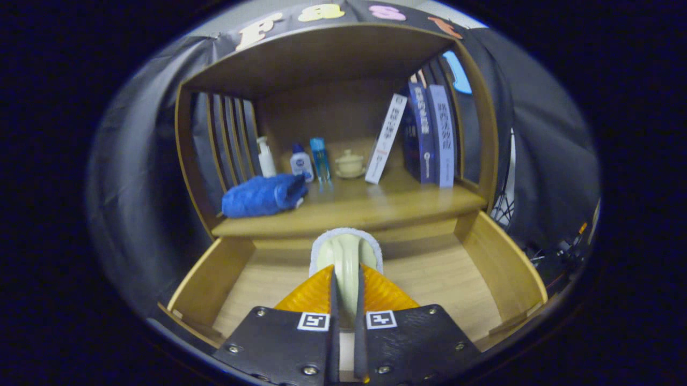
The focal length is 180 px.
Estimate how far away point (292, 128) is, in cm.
50.7
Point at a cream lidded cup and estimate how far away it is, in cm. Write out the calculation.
Pixel: (350, 163)
Edges: (334, 164), (363, 164)
Size in pixels = 363 − 334 = 29 px
Physical size ≈ 7.7 cm
Depth = focal length × physical size ÷ size in pixels = 180 × 7.7 ÷ 29 = 47.8 cm
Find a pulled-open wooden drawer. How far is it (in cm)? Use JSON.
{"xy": [483, 268], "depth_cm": 22.2}
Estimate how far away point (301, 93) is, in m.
0.454
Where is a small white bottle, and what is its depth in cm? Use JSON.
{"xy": [301, 162], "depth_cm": 48.5}
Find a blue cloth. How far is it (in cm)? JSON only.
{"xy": [263, 195], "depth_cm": 30.0}
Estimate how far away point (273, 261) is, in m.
0.348
